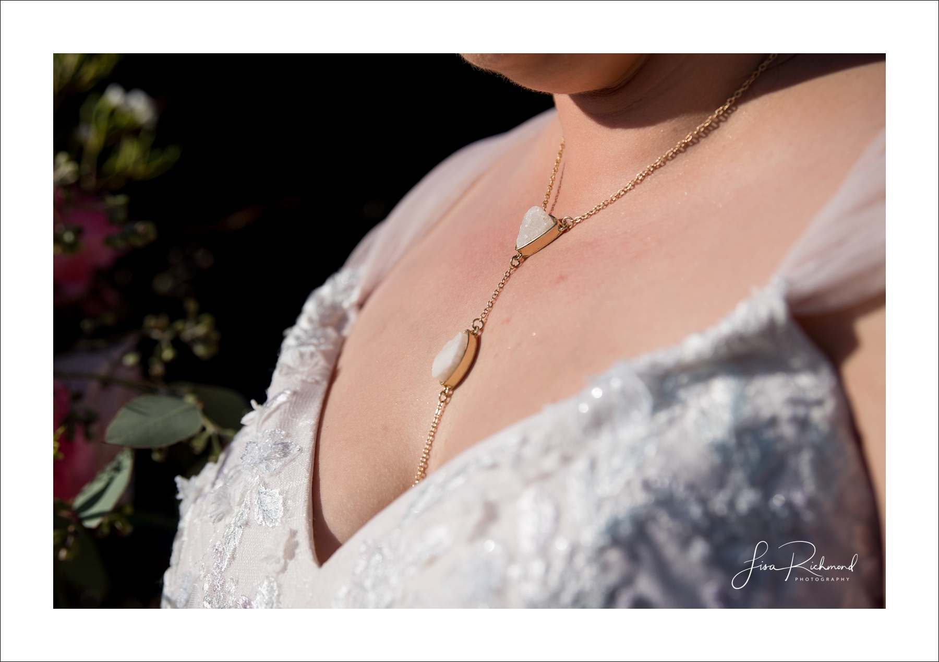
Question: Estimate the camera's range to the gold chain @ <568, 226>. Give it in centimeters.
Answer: 43.0 cm

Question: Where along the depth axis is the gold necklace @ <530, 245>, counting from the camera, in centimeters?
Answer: 43.4 cm

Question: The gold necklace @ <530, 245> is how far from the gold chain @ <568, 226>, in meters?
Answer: 0.021 m

